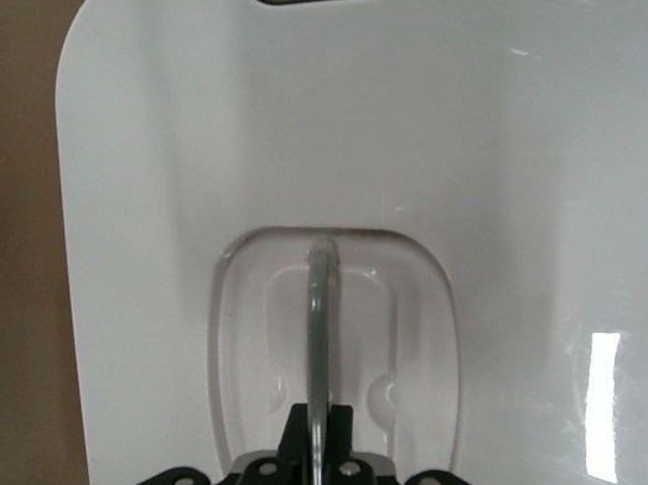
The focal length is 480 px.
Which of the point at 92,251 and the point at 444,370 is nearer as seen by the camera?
the point at 444,370

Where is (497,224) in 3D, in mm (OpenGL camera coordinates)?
(61, 6, -166)

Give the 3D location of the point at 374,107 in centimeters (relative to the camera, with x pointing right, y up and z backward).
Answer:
(1.8, 4.8, -17.3)

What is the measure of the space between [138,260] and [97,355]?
46 millimetres

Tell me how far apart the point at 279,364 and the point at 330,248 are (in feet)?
0.167

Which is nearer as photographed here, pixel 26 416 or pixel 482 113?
pixel 482 113

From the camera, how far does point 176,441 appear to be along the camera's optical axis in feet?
0.654

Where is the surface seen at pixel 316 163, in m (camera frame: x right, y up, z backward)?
(-0.003, 0.029, -0.181)

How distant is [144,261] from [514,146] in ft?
0.493

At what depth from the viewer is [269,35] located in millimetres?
180

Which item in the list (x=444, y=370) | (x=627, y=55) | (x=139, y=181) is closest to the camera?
(x=627, y=55)

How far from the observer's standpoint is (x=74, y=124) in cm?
20.0

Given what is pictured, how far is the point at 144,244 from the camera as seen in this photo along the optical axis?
202 mm

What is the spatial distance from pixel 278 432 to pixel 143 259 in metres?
0.090

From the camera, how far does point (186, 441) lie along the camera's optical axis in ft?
0.651

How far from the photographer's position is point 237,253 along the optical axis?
19.5cm

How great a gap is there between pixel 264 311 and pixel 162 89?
9.5cm

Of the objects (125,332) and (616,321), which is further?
(125,332)

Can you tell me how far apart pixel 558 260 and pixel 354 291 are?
0.237ft

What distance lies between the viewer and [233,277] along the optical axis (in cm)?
19.6

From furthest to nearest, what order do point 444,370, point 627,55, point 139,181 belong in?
point 139,181 → point 444,370 → point 627,55

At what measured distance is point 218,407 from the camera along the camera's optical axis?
0.198 m

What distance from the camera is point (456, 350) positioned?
174 millimetres
